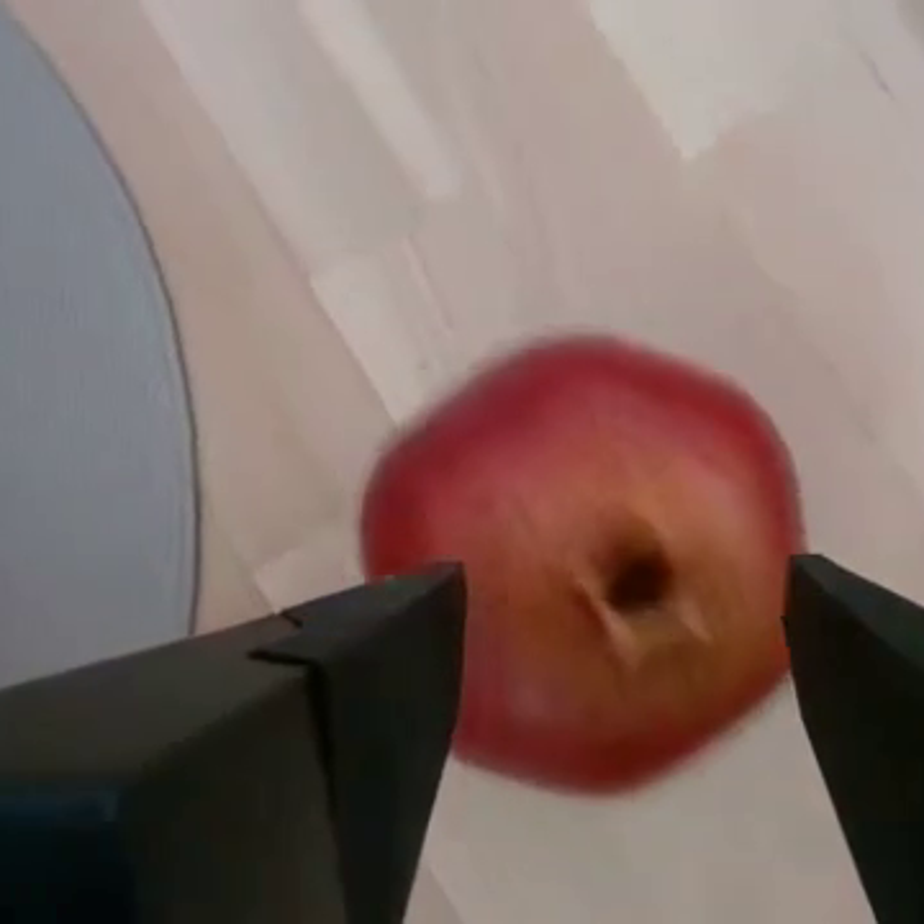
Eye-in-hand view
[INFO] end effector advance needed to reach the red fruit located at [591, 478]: 1.1 cm.
